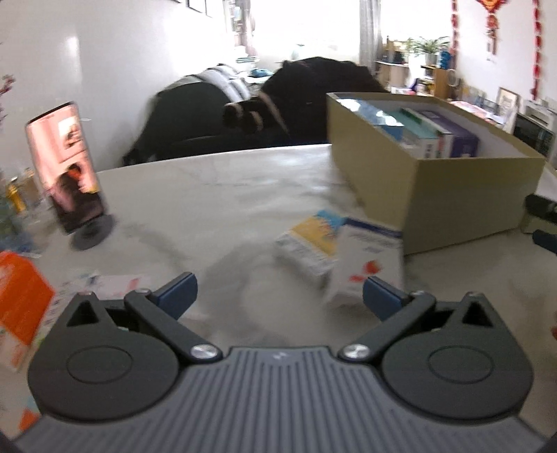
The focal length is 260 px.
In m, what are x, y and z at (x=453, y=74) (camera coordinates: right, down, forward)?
(2.055, -1.699, 2.219)

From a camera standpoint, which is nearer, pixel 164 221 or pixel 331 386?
pixel 331 386

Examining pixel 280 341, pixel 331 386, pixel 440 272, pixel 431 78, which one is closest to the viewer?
pixel 331 386

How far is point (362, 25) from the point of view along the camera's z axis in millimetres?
3399

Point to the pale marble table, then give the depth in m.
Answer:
[209, 195], 0.380 m

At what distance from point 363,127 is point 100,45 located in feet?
3.239

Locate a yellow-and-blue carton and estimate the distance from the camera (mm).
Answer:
(310, 244), 252 mm

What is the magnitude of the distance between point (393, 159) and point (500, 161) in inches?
4.86

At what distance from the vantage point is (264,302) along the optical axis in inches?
8.98

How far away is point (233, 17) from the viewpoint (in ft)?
10.071

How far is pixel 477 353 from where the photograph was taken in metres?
0.047

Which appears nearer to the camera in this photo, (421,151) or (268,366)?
(268,366)

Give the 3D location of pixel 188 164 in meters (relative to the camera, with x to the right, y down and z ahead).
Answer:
(-0.181, -0.102, 0.479)

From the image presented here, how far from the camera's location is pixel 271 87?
0.914m

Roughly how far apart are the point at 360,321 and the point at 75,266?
35.4 cm

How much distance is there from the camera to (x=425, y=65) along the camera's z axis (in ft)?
8.171

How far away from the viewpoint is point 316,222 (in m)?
0.278

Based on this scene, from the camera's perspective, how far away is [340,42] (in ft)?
12.074

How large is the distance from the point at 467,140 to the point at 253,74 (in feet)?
10.226
